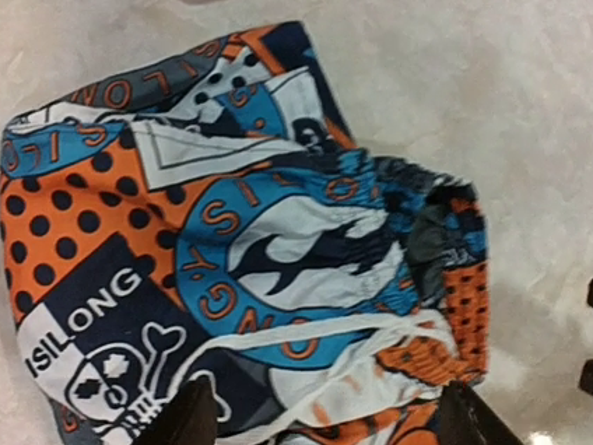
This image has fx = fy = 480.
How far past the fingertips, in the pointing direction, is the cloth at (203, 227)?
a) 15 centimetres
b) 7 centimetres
a
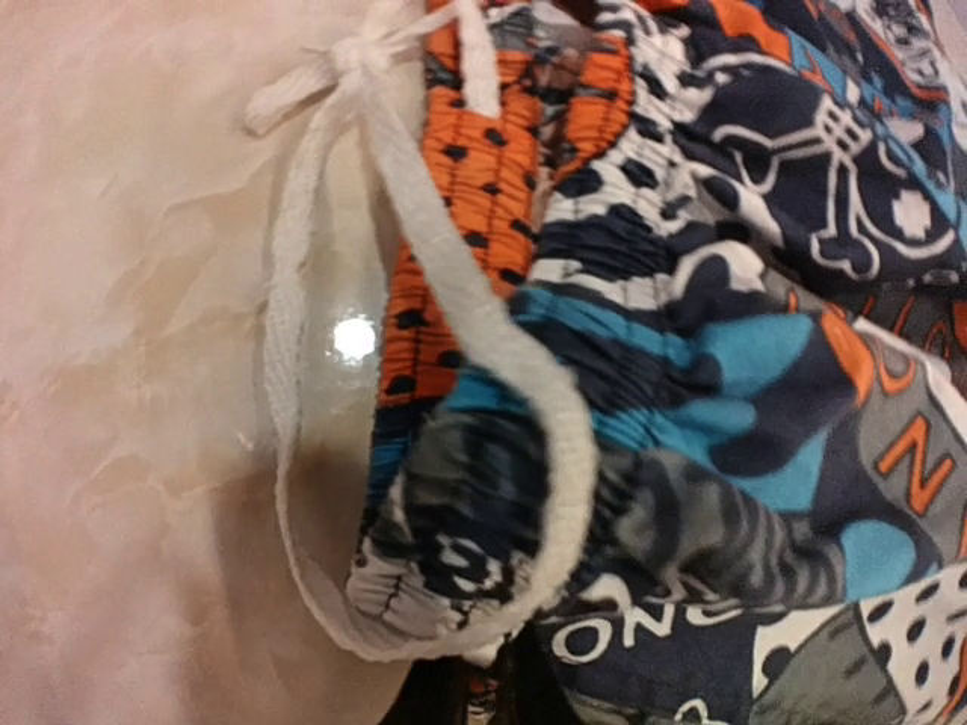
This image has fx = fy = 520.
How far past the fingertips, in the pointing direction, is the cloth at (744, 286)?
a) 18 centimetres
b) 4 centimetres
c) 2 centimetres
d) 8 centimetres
b
